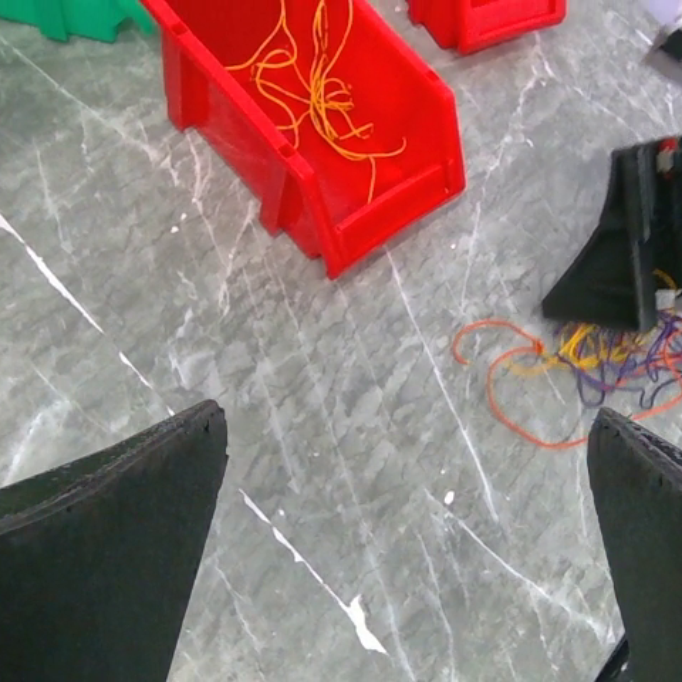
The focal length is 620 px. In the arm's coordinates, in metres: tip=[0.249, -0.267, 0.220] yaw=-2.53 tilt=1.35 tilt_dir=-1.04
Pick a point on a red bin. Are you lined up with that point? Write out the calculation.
Red bin: pixel (397, 105)
Going straight down, the gripper lands at: (287, 536)
Gap right in the picture ≈ 0.031 m
Gap up in the picture ≈ 0.263 m
Picture right, in the arm's axes = (cos(yaw), sin(yaw)) = (cos(-2.53), sin(-2.53)) = (-0.819, -0.574)
Picture up, in the arm's axes = (-sin(yaw), cos(yaw)) = (0.574, -0.819)
Move = gap right × picture right + gap up × picture up = 0.031 × (-0.819, -0.574) + 0.263 × (0.574, -0.819) = (0.126, -0.233) m
Target = tip + move = (0.249, -0.267) + (0.126, -0.233) = (0.375, -0.500) m
Distance to move = √(0.126² + (-0.233)²) = 0.265 m
Lined up (within 0.02 m)? 0.265 ≥ 0.02, so no
